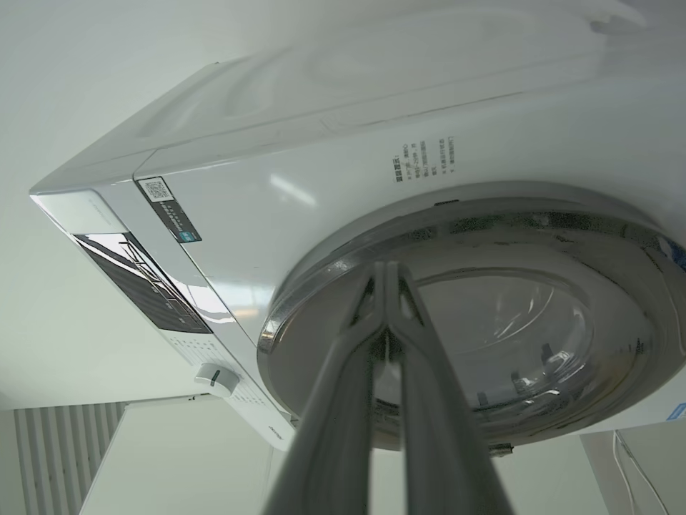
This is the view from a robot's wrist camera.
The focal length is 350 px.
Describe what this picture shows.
A gripper is held in front of the round glass door of a white front-loading washing machine, seen at a tilted angle.
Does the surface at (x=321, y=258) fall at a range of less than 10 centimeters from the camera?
no
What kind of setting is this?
It is an indoor space with pale walls.
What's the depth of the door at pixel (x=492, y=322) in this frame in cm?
44.2 centimeters
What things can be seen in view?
A white front-loading washing machine, gripper fingers, pale walls, a cable
